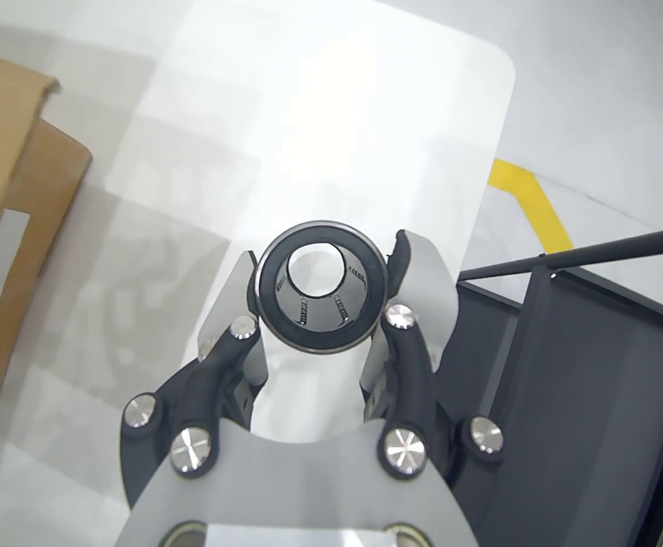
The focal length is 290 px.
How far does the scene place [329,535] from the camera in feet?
0.155

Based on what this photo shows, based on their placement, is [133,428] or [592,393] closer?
[133,428]

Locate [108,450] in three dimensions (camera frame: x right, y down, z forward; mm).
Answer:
(-177, 141, 208)

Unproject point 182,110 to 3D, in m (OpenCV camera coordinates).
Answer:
(-0.129, -0.140, 0.222)

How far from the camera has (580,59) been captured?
987 millimetres

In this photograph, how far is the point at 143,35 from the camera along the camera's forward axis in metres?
0.220

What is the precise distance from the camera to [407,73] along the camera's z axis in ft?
0.780

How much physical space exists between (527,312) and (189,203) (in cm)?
51.0

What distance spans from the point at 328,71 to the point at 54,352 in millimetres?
331

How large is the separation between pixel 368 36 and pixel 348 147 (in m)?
0.111

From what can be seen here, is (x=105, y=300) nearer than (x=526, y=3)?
Yes

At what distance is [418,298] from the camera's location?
95 millimetres

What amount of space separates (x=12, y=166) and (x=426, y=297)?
129 millimetres

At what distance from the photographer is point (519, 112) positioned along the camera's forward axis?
37.33 inches

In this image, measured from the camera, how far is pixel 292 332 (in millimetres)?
107

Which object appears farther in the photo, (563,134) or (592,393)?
(563,134)

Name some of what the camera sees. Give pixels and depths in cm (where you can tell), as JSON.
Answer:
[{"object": "black-rimmed metal cylindrical sleeve", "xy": [320, 296]}, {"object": "black bar", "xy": [592, 249], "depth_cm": 37.6}]

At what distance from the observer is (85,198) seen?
21.3cm
